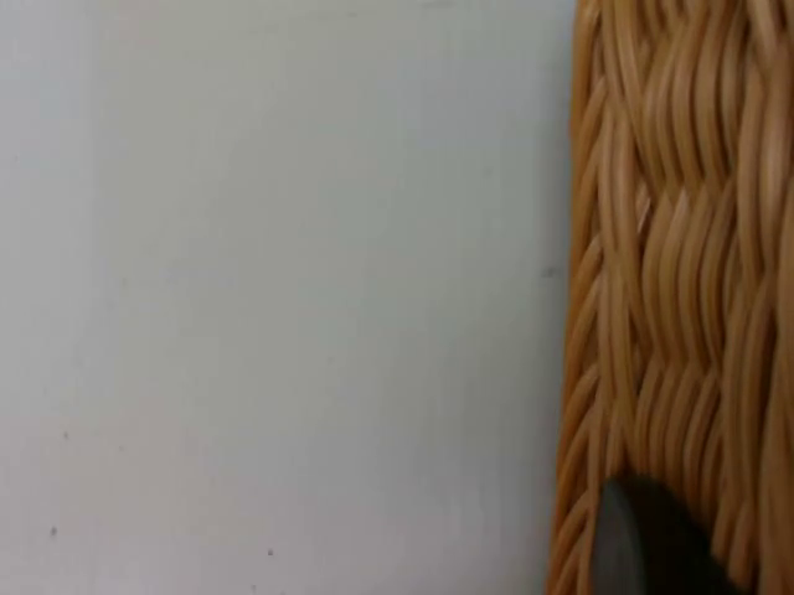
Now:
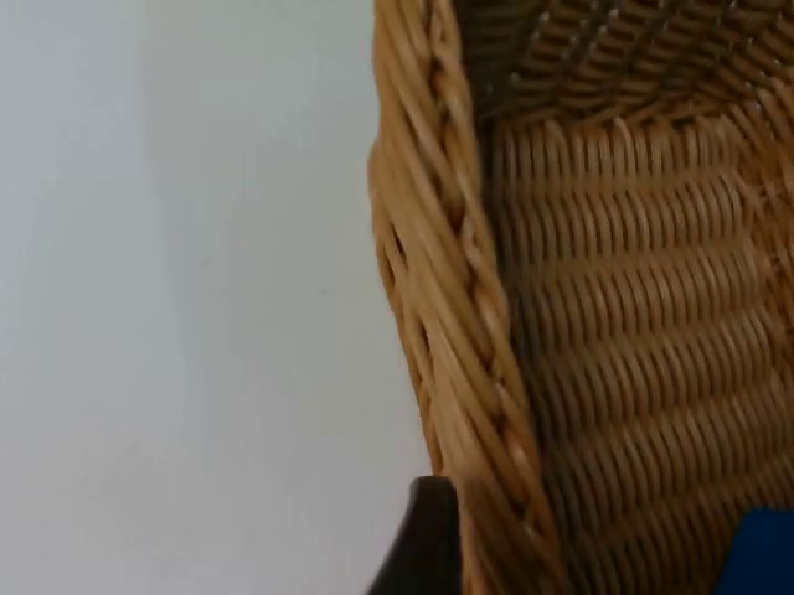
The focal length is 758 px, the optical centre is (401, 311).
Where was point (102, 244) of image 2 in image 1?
out of view
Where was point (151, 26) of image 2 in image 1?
out of view
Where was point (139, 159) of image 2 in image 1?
out of view
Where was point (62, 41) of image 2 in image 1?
out of view
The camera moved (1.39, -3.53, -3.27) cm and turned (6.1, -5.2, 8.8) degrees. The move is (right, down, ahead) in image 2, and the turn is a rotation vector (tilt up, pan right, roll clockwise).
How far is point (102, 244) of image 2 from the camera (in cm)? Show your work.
In image 1: out of view, so can't triangulate
Depth: about 17.8 cm
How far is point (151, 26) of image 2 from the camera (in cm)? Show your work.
In image 1: out of view, so can't triangulate
Depth: about 18.9 cm
